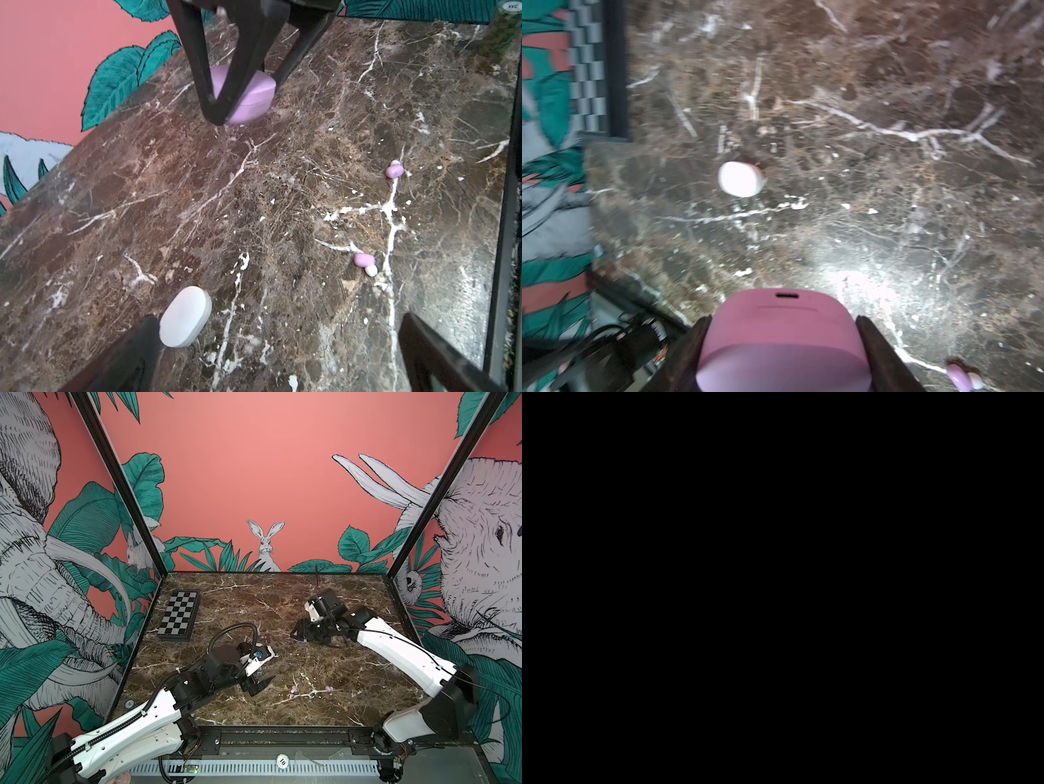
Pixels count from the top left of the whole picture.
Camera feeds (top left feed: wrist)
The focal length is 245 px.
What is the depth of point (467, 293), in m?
0.246
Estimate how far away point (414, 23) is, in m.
0.500
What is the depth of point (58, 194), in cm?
44.1
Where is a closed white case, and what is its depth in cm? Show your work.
Position in the image: (185, 317)
Edges: (168, 306), (201, 330)
Span in pixels = √((201 - 168)² + (330 - 306)²) = 41 px
Physical span ≈ 4.5 cm
Distance = focal length · physical span / span in pixels = 245 · 4.5 / 41 = 26.9 cm
